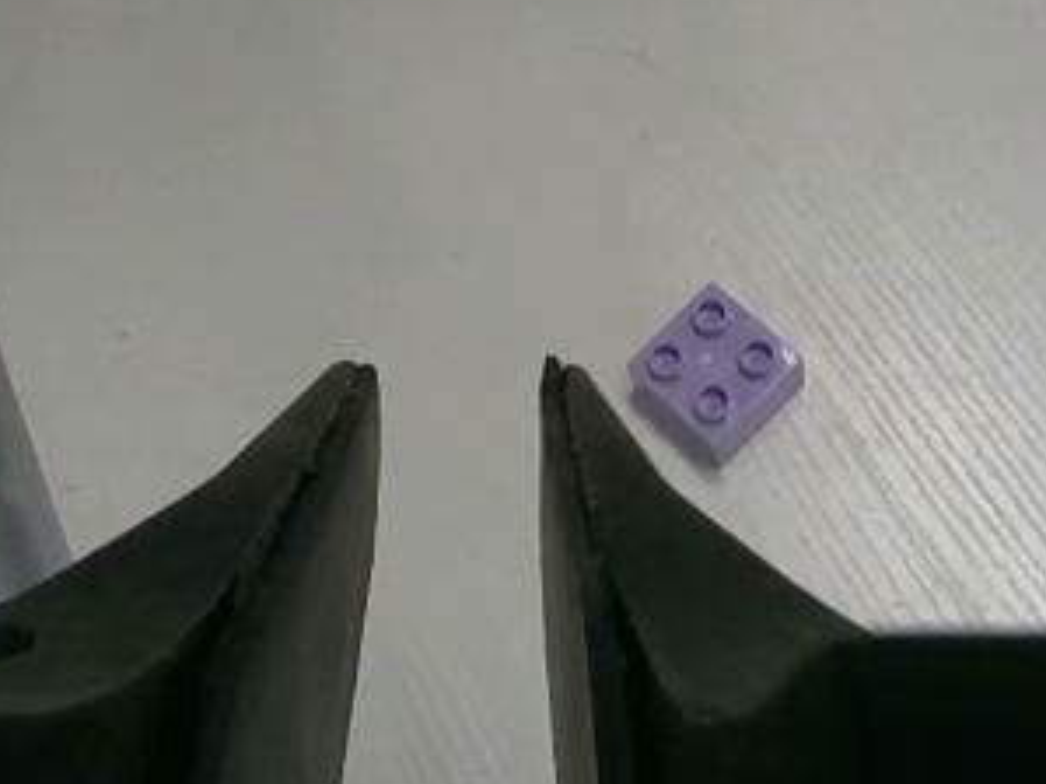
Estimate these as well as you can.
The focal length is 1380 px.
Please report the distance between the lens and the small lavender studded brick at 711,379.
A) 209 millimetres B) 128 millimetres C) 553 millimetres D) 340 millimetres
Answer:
D) 340 millimetres
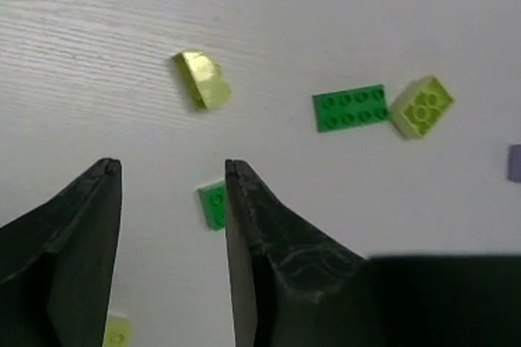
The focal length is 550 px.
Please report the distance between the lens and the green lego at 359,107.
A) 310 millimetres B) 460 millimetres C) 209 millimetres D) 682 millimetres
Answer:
B) 460 millimetres
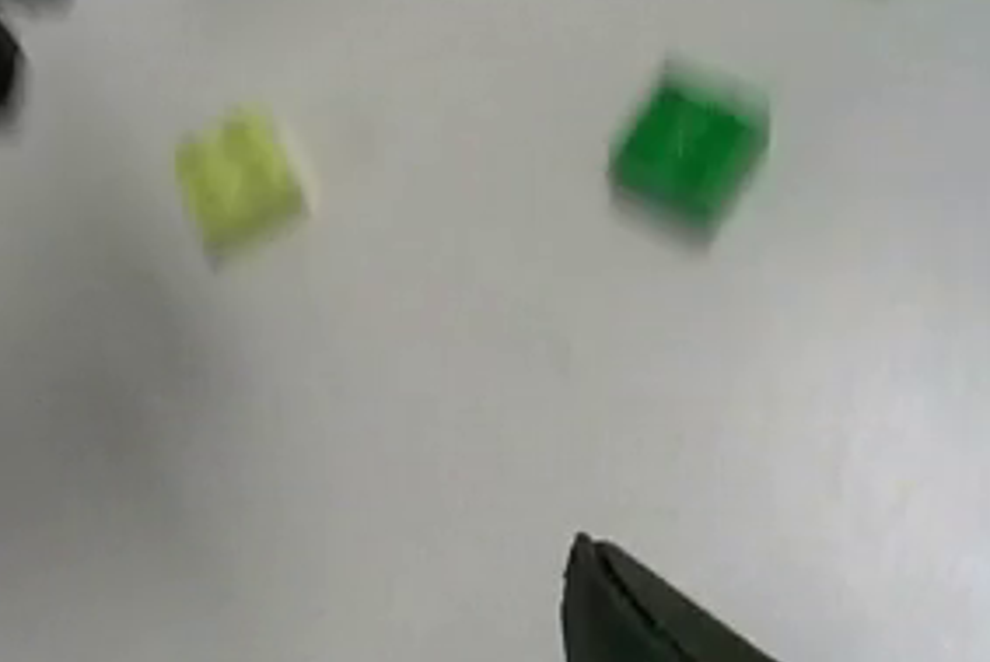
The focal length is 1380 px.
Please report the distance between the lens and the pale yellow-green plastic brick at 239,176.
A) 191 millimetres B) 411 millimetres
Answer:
B) 411 millimetres
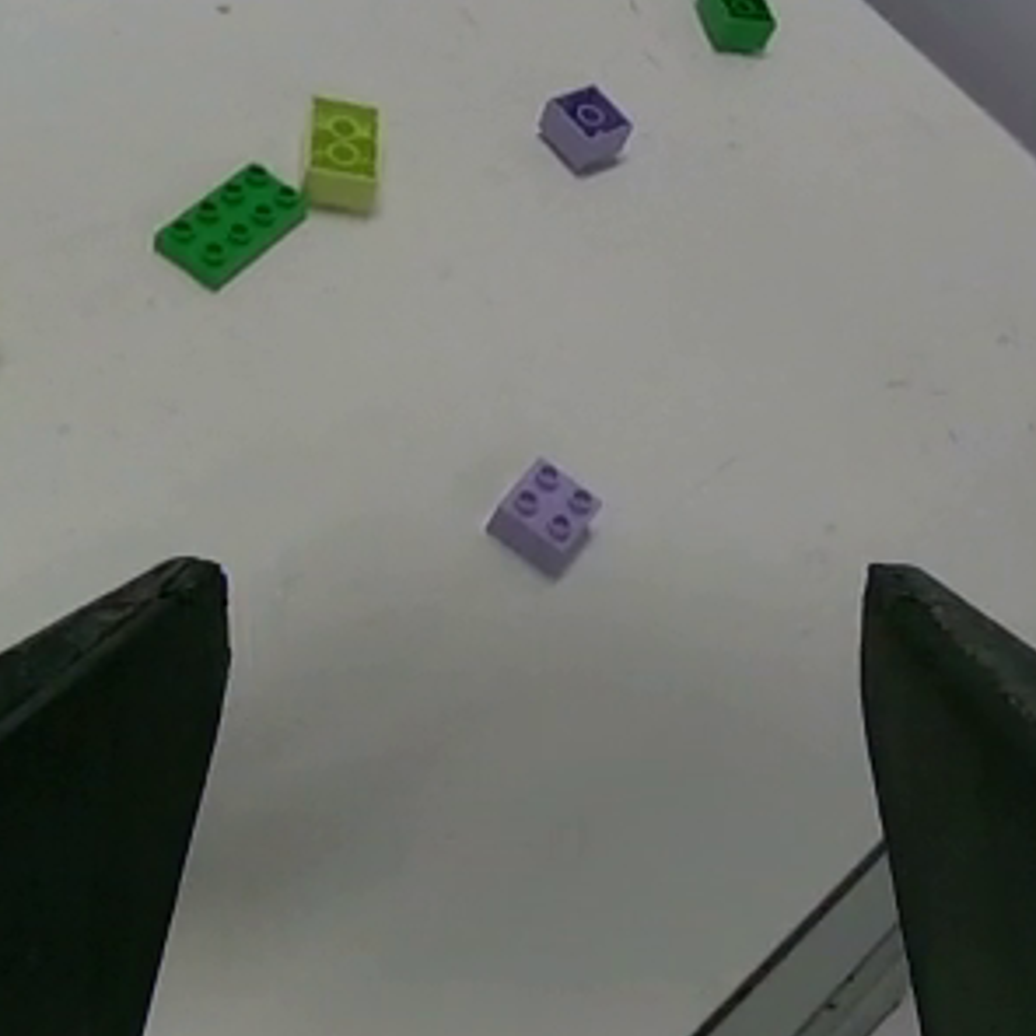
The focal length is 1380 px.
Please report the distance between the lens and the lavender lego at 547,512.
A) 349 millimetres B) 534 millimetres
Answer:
B) 534 millimetres
